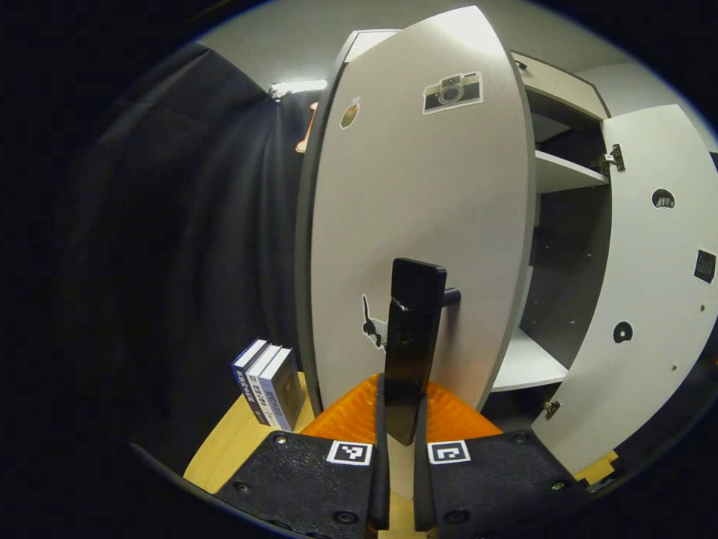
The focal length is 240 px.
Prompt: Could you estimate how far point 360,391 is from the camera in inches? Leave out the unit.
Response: 4.5

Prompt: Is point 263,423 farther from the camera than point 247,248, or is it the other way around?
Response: point 247,248

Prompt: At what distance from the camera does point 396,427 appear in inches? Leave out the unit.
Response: 4.4

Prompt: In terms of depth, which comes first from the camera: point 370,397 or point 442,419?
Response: point 442,419

